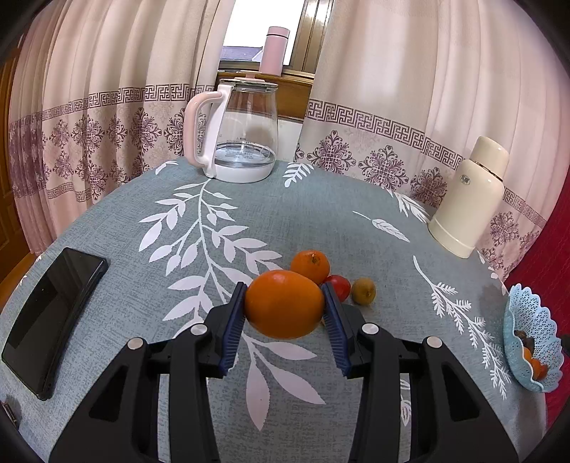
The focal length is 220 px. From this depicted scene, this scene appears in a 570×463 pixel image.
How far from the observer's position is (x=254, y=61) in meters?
0.54

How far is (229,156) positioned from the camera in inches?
14.89

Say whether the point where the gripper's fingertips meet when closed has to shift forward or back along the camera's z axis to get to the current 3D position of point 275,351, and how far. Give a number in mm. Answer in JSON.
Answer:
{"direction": "forward", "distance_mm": 25}

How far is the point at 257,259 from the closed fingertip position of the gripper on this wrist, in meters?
0.11

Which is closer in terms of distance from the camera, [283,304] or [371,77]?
[283,304]

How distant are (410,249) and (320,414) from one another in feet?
0.93

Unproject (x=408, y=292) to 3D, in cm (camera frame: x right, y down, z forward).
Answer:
(15.6, 7.4, 23.4)

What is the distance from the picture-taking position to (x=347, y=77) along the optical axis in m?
0.42

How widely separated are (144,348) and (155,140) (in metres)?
0.64

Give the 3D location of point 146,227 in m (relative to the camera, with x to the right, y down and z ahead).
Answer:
(-0.167, -0.007, 0.231)

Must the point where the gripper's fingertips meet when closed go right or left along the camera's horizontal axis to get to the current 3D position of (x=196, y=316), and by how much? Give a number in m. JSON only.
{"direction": "left", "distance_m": 0.072}

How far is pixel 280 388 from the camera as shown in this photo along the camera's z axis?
13.1cm

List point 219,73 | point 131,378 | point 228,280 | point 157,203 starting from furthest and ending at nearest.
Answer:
point 219,73 > point 157,203 > point 228,280 > point 131,378

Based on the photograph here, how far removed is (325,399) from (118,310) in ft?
0.61

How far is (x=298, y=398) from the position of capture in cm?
12.6

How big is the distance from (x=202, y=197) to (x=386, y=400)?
0.33 m

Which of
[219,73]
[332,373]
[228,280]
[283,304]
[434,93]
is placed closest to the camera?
[283,304]

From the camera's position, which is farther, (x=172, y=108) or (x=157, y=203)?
(x=172, y=108)

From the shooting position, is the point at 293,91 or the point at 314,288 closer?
the point at 314,288

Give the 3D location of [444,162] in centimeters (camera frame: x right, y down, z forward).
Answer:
(47.8, -20.9, 49.5)

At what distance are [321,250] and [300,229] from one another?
4.5 cm

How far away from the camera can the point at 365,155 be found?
1.759 feet

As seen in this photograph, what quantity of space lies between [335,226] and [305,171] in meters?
0.21

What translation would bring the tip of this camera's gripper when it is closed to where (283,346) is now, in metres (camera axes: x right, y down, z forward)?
(0.001, 0.057, 0.031)

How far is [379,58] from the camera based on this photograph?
383 millimetres

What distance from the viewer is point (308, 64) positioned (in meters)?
0.55

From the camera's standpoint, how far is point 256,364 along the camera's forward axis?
0.470ft
